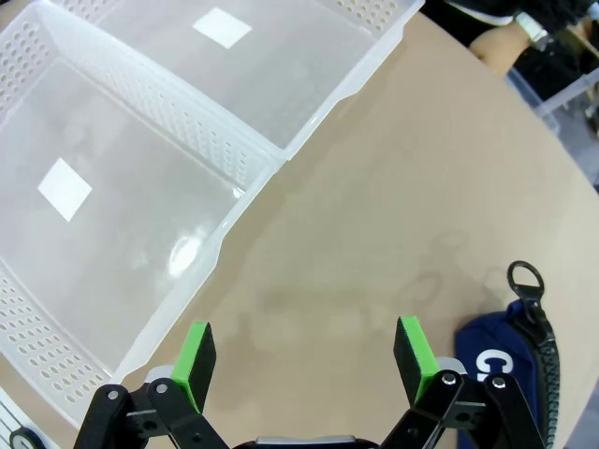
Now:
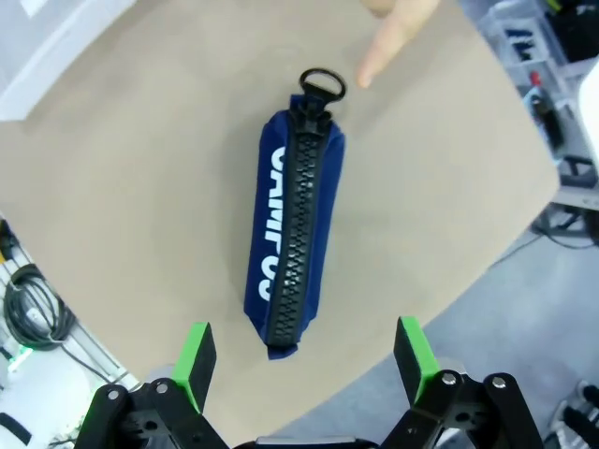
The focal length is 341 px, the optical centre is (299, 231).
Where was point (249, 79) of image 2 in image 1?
[427, 284]
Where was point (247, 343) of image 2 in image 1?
out of view
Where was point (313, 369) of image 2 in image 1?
out of view
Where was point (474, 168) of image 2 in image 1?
[591, 285]
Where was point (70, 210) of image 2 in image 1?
out of view
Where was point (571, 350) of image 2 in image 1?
out of view
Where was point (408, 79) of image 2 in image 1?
[542, 229]
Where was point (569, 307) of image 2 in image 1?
out of view
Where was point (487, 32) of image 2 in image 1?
hidden
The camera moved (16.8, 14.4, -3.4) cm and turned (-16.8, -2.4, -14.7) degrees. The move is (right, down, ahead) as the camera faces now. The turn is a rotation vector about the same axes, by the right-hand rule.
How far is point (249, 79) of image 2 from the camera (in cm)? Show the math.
In image 1: (427, 284)
Lens distortion: too large to triangulate
Estimated depth ≈ 31.5 cm
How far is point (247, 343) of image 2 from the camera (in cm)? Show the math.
In image 1: out of view, so can't triangulate
Estimated depth ≈ 36.3 cm
